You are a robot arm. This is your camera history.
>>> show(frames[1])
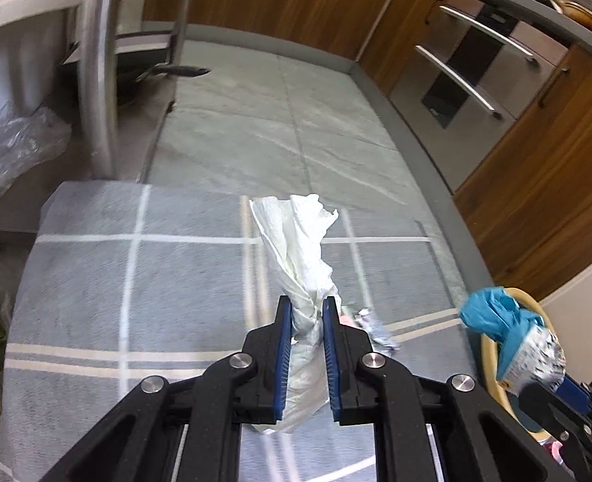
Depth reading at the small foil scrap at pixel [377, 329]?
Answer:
Somewhere near 27.5 centimeters.
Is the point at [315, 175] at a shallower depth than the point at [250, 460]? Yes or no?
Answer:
No.
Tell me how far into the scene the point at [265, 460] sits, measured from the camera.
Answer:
That's 17.9 centimeters.
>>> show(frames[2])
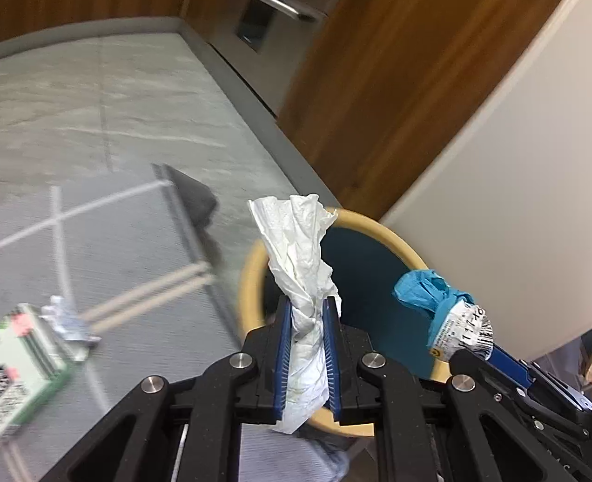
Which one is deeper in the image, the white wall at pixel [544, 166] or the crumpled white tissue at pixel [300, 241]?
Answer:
That's the white wall.
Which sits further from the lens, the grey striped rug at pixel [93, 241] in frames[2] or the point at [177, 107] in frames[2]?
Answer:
Farther: the point at [177, 107] in frames[2]
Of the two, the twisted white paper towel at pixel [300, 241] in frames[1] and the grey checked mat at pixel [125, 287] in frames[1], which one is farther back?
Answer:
The grey checked mat is farther.
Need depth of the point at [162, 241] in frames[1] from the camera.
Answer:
Looks like 26.1 centimeters.
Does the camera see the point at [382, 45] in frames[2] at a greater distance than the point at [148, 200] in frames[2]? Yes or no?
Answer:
Yes.
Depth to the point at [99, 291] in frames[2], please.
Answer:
The camera is 21.2 centimeters from the point at [99, 291] in frames[2].
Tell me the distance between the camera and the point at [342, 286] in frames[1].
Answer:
I'd estimate 30.4 centimeters.
